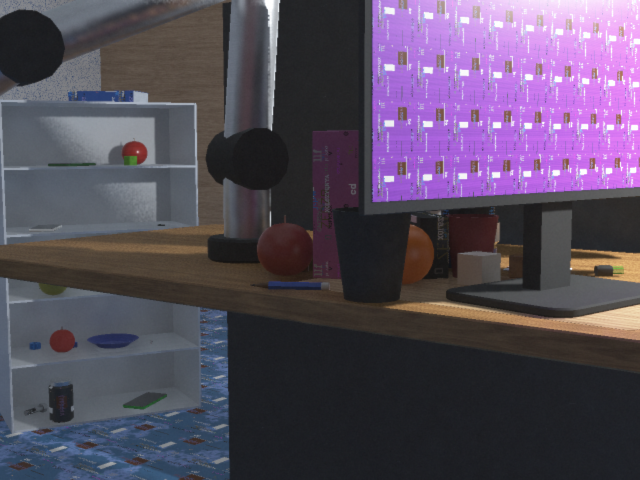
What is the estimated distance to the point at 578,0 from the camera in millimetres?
1006

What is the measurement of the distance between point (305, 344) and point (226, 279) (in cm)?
79.0

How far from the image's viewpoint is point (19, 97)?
4.562 m

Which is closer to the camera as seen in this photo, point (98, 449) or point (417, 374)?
point (417, 374)

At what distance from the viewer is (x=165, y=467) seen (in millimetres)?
2323

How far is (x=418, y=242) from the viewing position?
1.101 metres

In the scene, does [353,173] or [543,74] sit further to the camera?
[353,173]

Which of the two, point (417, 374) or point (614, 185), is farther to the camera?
point (417, 374)

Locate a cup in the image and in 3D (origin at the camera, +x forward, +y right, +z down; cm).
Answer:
[470,235], at (116.4, 19.1, -0.6)

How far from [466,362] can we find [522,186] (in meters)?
0.795

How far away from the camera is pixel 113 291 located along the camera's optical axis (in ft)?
4.111

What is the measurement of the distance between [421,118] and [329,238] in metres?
0.345

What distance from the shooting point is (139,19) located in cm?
125.7

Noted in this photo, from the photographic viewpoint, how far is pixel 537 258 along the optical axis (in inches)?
40.10

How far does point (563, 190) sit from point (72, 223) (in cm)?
213.4

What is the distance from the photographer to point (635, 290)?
101.7 cm

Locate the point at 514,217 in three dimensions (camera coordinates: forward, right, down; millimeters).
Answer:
(1624, 344, -40)

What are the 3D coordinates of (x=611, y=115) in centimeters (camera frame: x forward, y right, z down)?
(106.2, 33.7, -14.4)

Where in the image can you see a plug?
(607, 270)
